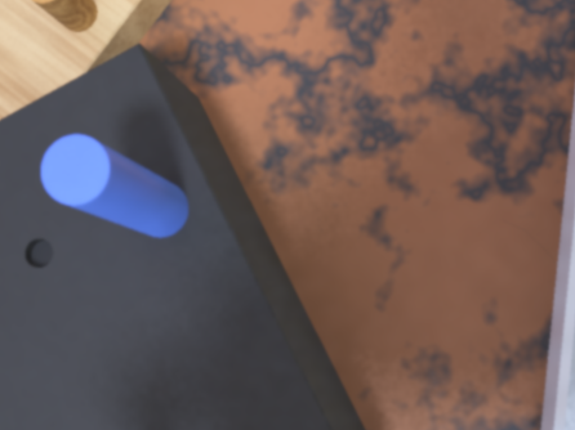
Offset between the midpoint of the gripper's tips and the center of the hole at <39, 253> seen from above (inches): 3.4
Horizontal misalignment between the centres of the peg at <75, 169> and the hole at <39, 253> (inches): 1.1
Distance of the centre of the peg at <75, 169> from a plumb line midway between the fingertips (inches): 2.9
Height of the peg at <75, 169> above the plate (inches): 1.7
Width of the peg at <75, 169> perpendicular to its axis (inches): 0.5
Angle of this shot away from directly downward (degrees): 14
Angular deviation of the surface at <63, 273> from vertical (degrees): 90
